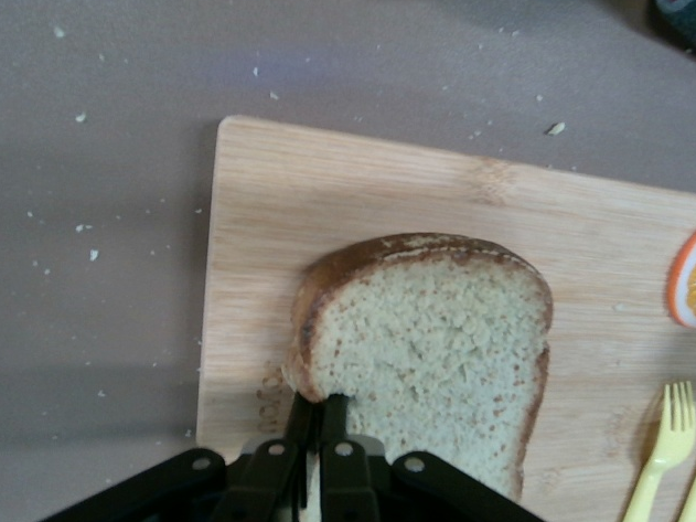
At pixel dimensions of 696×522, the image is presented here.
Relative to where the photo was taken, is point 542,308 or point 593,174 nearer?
point 542,308

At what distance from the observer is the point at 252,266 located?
0.495ft

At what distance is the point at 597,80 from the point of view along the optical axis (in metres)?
0.174

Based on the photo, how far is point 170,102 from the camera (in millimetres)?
139

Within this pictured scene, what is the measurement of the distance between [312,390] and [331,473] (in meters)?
0.041

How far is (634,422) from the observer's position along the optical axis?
0.224m

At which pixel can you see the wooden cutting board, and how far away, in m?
(360, 195), 0.153 m

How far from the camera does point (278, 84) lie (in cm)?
14.5

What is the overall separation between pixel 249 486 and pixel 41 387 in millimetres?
108

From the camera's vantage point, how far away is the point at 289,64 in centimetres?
14.4

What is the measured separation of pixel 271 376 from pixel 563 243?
13.2cm

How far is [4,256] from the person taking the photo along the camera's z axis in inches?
5.53

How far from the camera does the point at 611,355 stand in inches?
8.05

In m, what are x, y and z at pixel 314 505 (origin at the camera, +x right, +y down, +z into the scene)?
(-0.012, 0.090, 0.155)

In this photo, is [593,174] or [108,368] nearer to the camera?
[108,368]

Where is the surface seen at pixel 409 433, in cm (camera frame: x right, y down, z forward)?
(2.3, 6.4, 15.9)

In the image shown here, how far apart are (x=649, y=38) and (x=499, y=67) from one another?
0.227 ft

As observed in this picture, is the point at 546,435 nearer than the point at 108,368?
No
